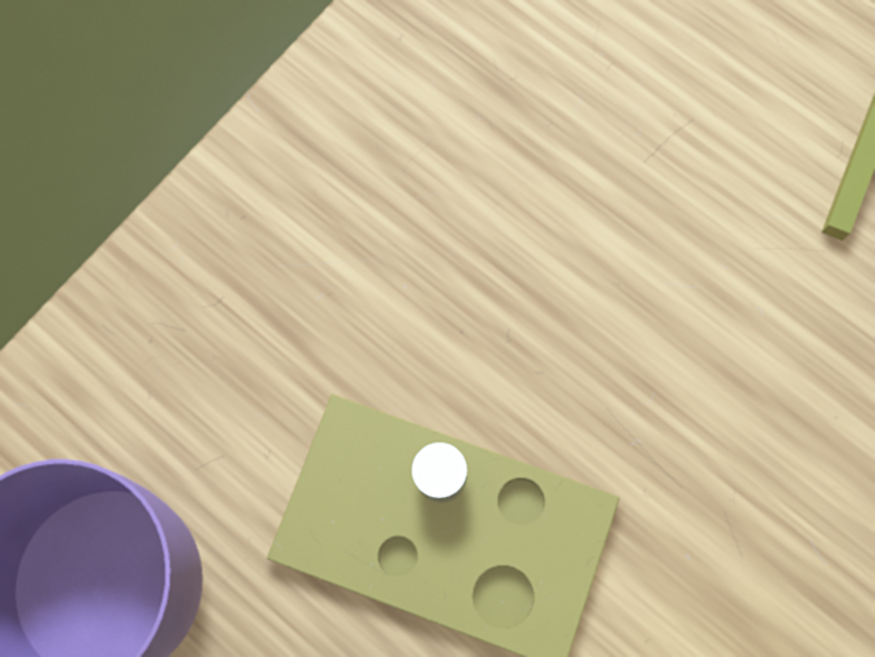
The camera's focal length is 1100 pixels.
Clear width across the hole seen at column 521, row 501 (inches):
0.7
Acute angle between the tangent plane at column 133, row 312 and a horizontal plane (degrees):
0
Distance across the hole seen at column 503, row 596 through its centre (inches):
0.9
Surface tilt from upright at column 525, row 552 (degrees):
90
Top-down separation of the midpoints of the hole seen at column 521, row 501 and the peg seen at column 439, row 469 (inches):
1.2
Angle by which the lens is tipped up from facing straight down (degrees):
14
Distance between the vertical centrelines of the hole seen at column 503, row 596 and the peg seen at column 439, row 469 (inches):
1.9
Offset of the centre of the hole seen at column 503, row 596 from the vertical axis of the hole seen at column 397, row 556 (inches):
1.6
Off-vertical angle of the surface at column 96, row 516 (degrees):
90
